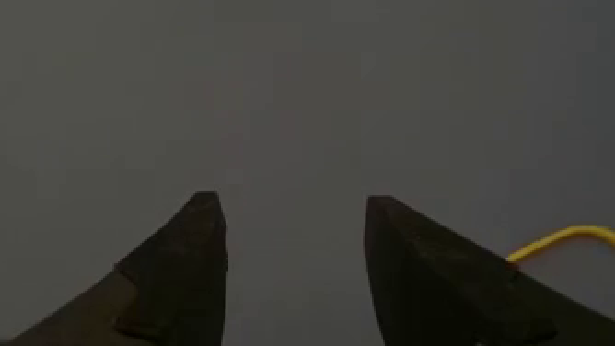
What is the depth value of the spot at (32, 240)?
Roughly 18.2cm from the viewpoint.
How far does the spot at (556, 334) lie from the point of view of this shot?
About 6.5cm.
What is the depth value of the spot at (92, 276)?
17.7cm, roughly.
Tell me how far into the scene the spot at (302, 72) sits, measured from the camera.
21.1cm or so.
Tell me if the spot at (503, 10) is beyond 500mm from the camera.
No.
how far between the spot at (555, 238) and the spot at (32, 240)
Roughly 15.7cm in a straight line.
